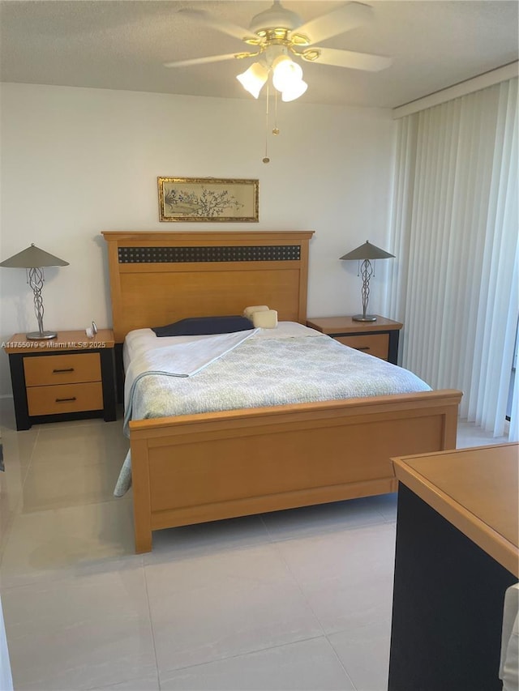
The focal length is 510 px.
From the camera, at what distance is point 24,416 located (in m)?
3.60

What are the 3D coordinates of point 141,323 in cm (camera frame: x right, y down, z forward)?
(-96, -18, 413)

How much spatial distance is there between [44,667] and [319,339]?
103 inches

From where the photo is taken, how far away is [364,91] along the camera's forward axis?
3.85 meters

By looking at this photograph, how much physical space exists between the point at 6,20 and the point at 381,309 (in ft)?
11.8

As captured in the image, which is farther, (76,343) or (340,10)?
(76,343)

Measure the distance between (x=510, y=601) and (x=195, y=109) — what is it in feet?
13.3

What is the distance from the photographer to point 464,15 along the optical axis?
2.46 metres

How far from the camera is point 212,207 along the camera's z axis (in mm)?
4211

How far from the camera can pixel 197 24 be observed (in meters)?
2.55

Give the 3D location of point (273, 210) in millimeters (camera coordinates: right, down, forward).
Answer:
(123, -1173, 4379)

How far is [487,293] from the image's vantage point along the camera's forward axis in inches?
140

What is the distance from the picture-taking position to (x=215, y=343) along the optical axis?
11.4 ft

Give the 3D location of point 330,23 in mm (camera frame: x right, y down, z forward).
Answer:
(299, -1359, 2129)

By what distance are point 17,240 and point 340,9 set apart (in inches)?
113

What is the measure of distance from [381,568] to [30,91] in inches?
152

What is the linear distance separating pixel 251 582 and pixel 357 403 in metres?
0.93

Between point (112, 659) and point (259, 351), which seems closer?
point (112, 659)

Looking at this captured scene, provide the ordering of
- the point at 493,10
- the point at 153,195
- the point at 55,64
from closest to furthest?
the point at 493,10 < the point at 55,64 < the point at 153,195

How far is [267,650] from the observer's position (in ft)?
5.72

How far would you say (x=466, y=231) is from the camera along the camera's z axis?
3721 millimetres

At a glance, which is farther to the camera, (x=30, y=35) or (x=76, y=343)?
(x=76, y=343)

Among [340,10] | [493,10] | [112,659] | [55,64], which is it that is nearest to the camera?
[112,659]
